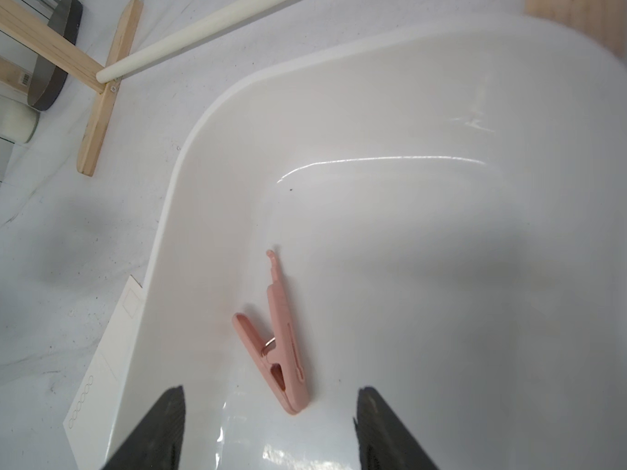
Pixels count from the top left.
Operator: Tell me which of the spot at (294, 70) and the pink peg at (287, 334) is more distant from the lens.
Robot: the pink peg at (287, 334)
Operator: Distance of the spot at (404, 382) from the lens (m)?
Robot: around 0.14 m
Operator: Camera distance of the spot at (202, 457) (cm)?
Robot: around 17 cm
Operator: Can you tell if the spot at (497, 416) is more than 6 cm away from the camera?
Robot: yep
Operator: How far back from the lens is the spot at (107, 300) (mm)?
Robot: around 261 mm
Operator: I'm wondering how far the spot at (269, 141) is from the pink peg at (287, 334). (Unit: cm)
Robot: around 10 cm
